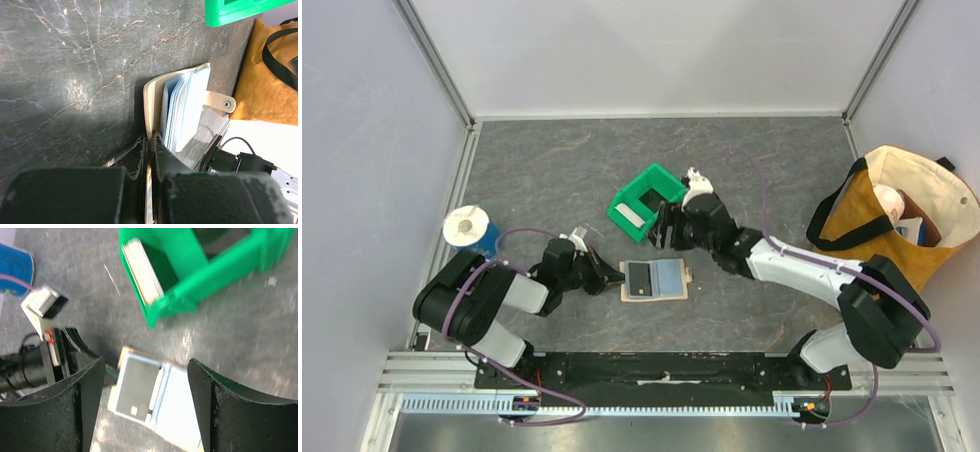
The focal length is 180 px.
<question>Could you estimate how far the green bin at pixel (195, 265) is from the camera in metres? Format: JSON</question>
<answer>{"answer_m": 0.241}</answer>
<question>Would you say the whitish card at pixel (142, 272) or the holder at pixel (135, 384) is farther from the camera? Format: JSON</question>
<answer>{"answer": "holder"}</answer>
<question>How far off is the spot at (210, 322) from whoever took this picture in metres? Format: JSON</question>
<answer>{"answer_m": 0.232}</answer>
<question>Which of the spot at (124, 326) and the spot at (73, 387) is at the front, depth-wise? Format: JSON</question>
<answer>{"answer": "spot at (73, 387)"}</answer>
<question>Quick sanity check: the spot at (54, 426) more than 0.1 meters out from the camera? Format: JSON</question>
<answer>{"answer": false}</answer>
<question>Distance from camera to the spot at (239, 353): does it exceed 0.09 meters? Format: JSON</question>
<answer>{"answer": true}</answer>
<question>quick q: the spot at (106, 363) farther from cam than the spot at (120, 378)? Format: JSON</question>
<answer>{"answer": true}</answer>
